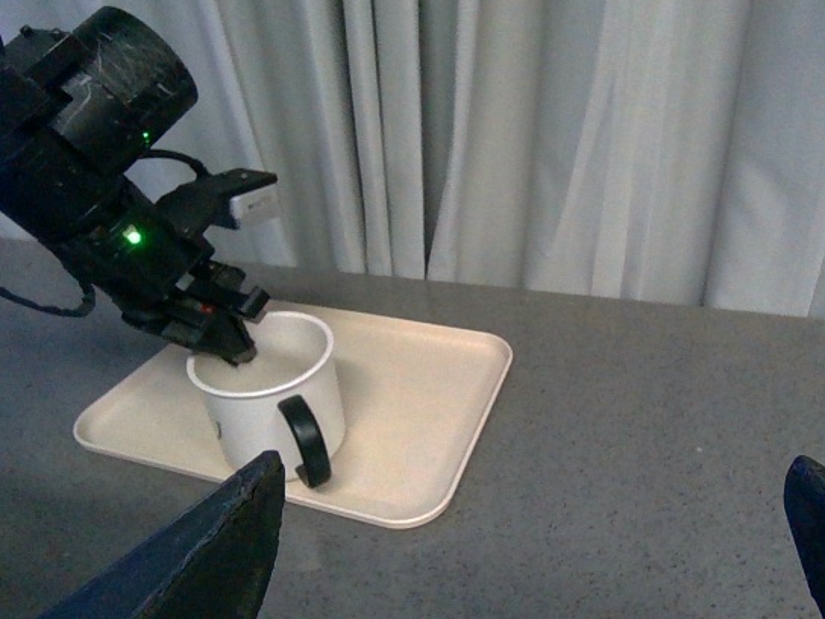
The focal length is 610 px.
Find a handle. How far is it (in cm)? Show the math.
Position in the image: (314, 472)
Edges: (293, 396), (318, 485)
Apparent size = sqrt((318 - 293)^2 + (485 - 396)^2) = 92 px
True size ≈ 5.9 cm
Distance = focal length * true size / apparent size = 610 * 5.9 / 92 = 39.1 cm
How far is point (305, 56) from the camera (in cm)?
55.6
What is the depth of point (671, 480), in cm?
41.9
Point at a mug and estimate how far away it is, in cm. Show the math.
Position in the image: (278, 401)
Edges: (218, 433), (335, 380)
Apparent size = sqrt((335 - 218)^2 + (433 - 380)^2) = 128 px
True size ≈ 8.7 cm
Distance = focal length * true size / apparent size = 610 * 8.7 / 128 = 41.5 cm
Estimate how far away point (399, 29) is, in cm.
51.3
